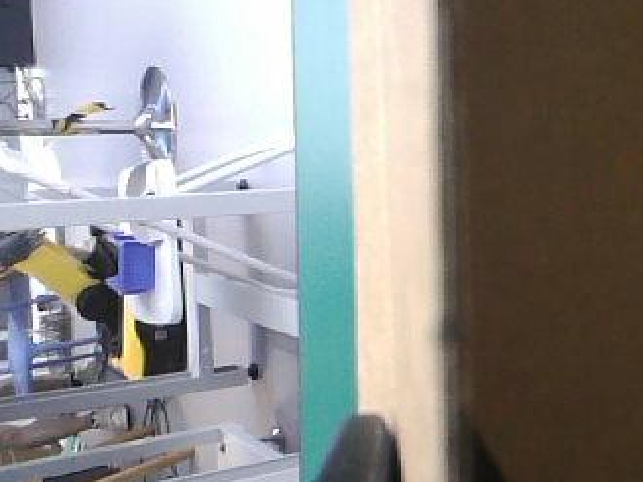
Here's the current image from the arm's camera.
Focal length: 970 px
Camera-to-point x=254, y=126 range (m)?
3.23 metres.

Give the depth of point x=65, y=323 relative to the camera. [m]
4.19 metres.

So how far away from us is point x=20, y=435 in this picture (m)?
3.87 metres.

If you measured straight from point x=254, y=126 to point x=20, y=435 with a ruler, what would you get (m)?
1.59 metres.

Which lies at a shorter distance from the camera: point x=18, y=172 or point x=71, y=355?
Point x=18, y=172.

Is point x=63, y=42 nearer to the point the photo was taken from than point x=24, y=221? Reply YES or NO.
NO.

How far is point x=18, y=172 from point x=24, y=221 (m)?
1.28 metres.

